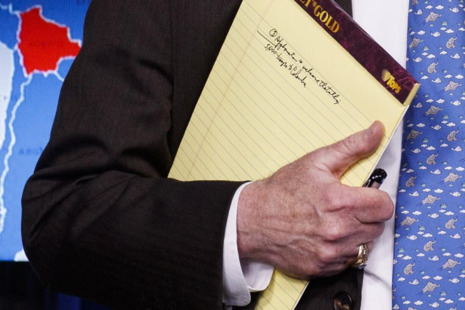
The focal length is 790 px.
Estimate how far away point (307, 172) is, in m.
0.653
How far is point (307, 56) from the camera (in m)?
0.661
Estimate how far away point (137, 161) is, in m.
0.767
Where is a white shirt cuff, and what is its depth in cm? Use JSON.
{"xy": [239, 268], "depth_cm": 68.9}
